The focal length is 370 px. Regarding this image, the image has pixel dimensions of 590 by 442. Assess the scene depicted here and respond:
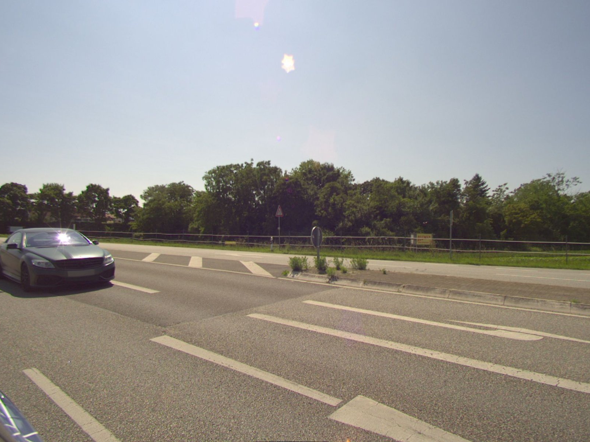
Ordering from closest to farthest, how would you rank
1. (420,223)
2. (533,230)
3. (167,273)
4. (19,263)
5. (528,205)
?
(19,263), (167,273), (420,223), (533,230), (528,205)

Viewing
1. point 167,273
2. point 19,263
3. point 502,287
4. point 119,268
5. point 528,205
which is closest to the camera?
point 502,287

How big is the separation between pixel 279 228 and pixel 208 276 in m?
52.8

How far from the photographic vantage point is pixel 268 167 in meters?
69.8

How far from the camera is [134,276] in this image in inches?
425

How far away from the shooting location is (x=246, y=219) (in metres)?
66.3

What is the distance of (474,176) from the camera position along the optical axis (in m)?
78.4

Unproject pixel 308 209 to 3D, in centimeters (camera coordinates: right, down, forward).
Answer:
(217, -198, 6162)

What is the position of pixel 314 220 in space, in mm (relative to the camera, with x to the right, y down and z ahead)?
(3189, -149, 60844)

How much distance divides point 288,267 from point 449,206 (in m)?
56.5

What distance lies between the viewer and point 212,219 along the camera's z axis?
2559 inches

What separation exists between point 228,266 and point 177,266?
6.14 feet

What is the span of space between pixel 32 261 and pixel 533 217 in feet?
249

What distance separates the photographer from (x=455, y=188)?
63.4 m

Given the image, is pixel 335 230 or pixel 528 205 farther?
pixel 528 205

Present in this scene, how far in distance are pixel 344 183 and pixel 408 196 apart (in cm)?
1168

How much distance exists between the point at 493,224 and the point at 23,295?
75114mm

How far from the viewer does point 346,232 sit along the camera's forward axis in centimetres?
5210

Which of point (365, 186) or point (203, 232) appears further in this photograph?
point (203, 232)

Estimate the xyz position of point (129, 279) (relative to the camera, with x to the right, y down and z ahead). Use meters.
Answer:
(-4.64, 1.58, 10.25)

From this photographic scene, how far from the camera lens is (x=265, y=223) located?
60.6 meters

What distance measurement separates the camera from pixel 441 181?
6340 cm

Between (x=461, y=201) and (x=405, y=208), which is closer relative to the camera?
(x=405, y=208)
